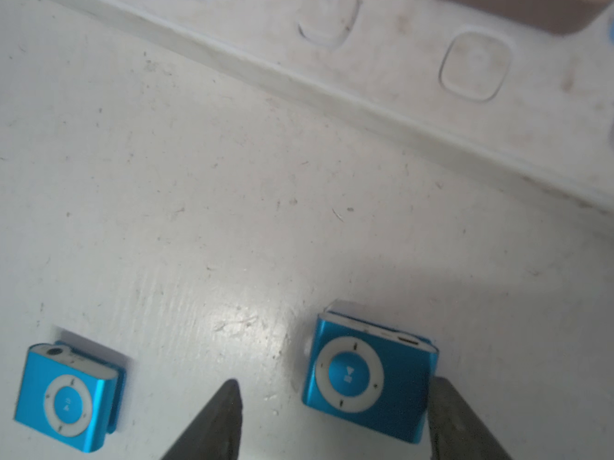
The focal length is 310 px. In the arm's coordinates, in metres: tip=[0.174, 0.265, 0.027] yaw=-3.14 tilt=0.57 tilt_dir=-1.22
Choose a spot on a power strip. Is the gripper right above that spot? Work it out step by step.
Power strip: at (477, 85)
Where the gripper would land: (316, 392)
Offset right in the image ≈ 0.044 m
Offset up in the image ≈ 0.080 m
Image right, in the arm's axes = (cos(yaw), sin(yaw)) = (cos(-3.14), sin(-3.14)) = (-1.000, -0.002)
Image up, in the arm's axes = (-sin(yaw), cos(yaw)) = (0.002, -1.000)
Move = offset right × image right + offset up × image up = 0.044 × (-1.000, -0.002) + 0.080 × (0.002, -1.000) = (-0.044, -0.080) m
Goal = tip + move = (0.174, 0.265) + (-0.044, -0.080) = (0.130, 0.185) m
Length of the move = √((-0.044)² + (-0.080)²) = 0.091 m
Lined up (within 0.02 m)? 0.091 ≥ 0.02, so no
